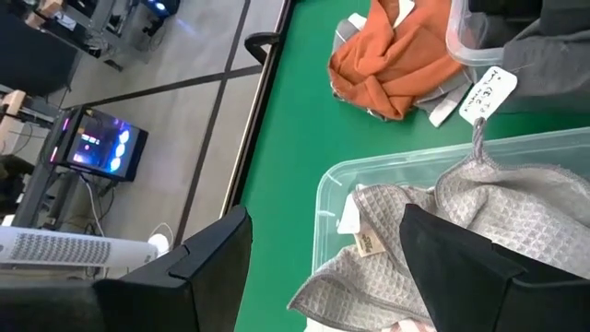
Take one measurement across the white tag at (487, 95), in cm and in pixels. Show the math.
Real size ≈ 2.5 cm
Edge pixels: (475, 85), (499, 105)
Size in pixels = √((499 - 475)² + (105 - 85)²) = 31 px
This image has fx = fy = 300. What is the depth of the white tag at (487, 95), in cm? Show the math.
Distance = focal length · real size / size in pixels = 300 · 2.5 / 31 = 24.2 cm
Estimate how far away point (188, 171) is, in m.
2.124
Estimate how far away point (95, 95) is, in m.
3.601
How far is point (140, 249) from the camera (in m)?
1.921
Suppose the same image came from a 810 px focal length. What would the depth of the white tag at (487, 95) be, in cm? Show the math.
Distance = focal length · real size / size in pixels = 810 · 2.5 / 31 = 65.3 cm
